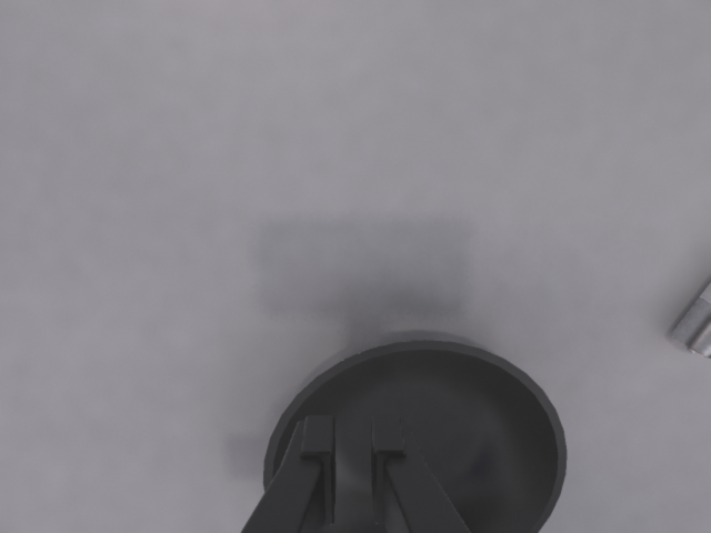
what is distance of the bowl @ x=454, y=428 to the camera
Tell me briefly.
The bowl @ x=454, y=428 has a depth from the camera of 19.3cm.
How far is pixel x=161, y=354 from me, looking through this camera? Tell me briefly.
Relative to the camera, pixel x=161, y=354 sits at a depth of 18.2cm.
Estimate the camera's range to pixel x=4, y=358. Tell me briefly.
Along the camera's viewing axis, pixel x=4, y=358 is 17.9cm out.
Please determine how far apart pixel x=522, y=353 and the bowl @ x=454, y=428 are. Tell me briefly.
The segment joining pixel x=522, y=353 and the bowl @ x=454, y=428 has a length of 3.7cm.
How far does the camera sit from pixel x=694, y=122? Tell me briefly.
Pixel x=694, y=122 lies at roughly 16.6cm from the camera.
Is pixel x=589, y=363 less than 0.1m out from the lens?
no
